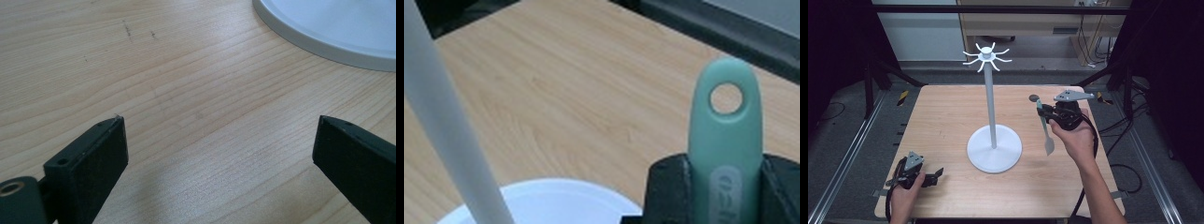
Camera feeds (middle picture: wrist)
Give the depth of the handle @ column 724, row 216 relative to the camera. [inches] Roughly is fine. 4 in
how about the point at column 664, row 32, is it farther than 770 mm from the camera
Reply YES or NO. NO
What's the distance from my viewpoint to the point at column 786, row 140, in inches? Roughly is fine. 17 in
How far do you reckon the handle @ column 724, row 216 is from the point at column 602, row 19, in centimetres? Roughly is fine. 55 cm
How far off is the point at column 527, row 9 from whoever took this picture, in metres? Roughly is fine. 0.67 m
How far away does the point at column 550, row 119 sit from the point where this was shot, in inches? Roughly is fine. 19 in
